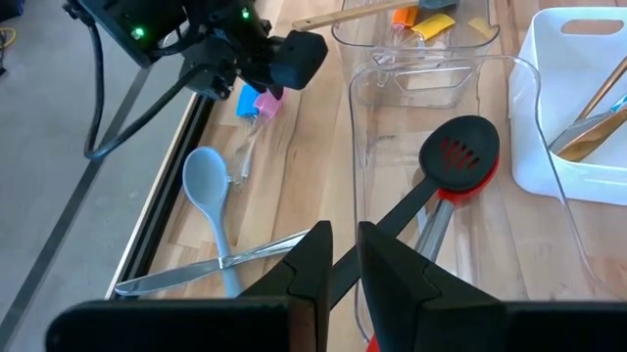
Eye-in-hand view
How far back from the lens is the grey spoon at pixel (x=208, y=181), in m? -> 0.384 m
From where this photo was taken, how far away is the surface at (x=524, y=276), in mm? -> 302 mm
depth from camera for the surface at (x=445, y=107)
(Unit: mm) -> 400 mm
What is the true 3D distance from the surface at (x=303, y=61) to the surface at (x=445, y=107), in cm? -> 19.7 cm
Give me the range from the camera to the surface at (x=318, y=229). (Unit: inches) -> 3.8 in
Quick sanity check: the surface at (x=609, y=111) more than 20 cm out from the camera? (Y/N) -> Y
